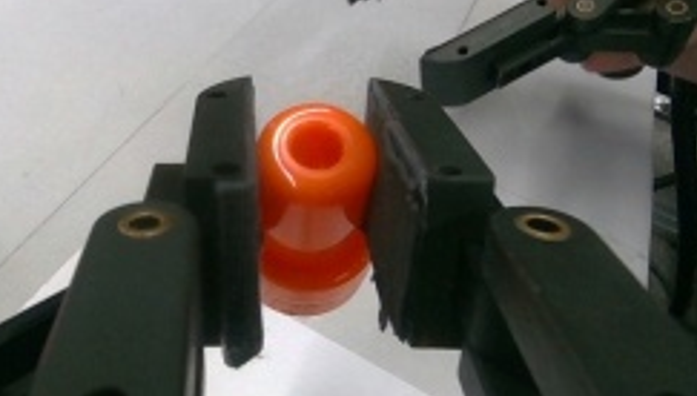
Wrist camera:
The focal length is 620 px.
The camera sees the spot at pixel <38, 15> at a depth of 26.5 cm.
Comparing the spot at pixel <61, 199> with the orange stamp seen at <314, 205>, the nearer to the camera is the orange stamp seen at <314, 205>.
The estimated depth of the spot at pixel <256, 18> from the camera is 30.6 cm.
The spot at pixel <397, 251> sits 9.0 cm from the camera.
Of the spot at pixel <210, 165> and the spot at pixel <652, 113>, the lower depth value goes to the spot at pixel <210, 165>.
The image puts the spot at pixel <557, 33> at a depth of 19.0 cm.
